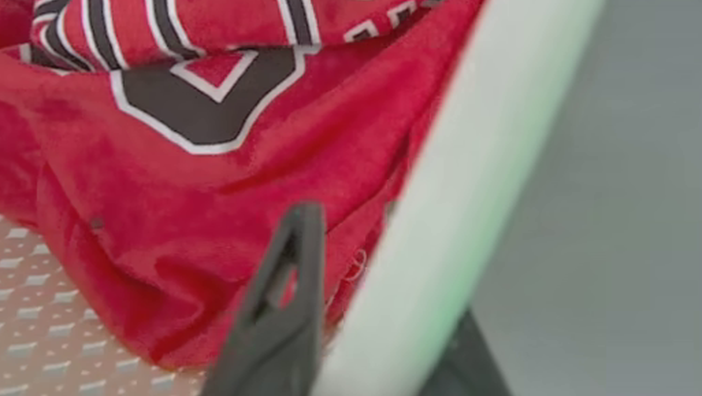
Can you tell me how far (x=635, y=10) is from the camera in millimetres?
259

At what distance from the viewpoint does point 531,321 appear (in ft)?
0.90

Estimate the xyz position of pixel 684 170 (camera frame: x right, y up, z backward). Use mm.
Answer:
(129, 11, -261)

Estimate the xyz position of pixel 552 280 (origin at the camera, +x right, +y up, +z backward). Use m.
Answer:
(0.081, -0.033, -0.273)

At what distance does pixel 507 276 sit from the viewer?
10.90 inches

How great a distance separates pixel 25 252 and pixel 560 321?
210 mm

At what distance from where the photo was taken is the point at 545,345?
10.80 inches

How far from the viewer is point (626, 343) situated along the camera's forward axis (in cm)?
27.0

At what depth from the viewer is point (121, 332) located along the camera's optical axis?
0.22 m

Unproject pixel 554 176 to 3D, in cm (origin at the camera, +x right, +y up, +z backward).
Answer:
(8.1, 0.9, -27.0)

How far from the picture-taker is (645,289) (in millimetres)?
268

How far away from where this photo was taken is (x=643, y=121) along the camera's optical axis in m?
0.26

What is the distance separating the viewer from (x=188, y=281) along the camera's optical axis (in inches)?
8.70
